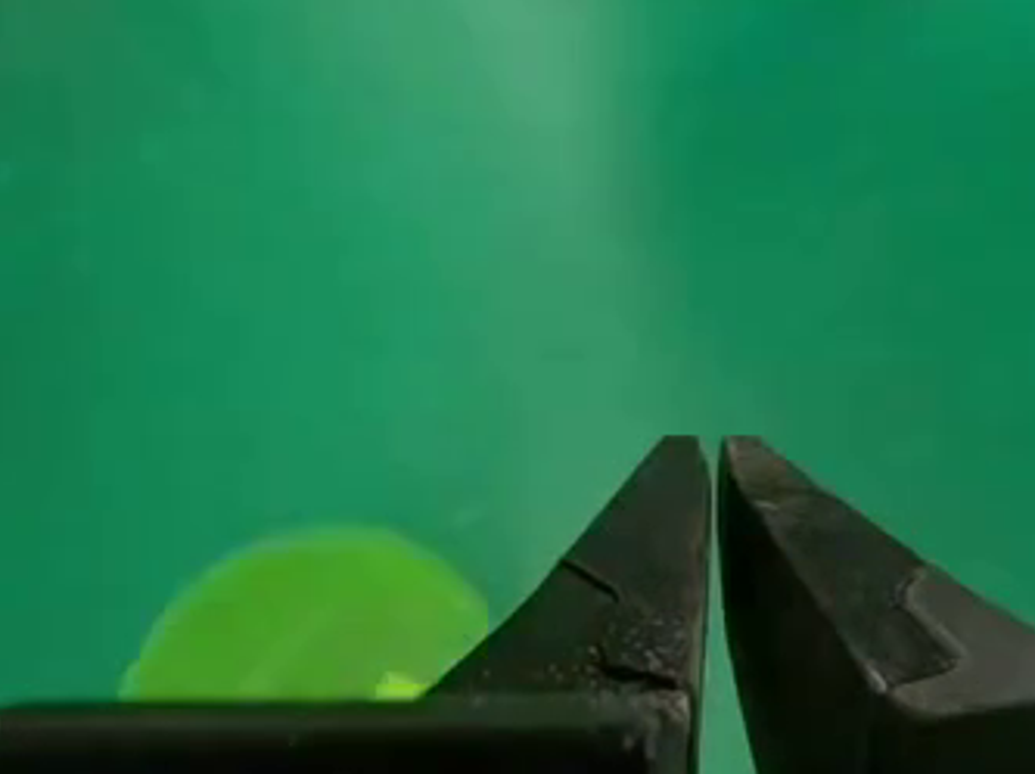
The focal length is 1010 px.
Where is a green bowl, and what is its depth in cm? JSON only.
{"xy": [331, 617], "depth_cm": 31.5}
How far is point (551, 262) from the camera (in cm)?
37.7
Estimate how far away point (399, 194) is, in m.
0.403
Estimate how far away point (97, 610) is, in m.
0.357
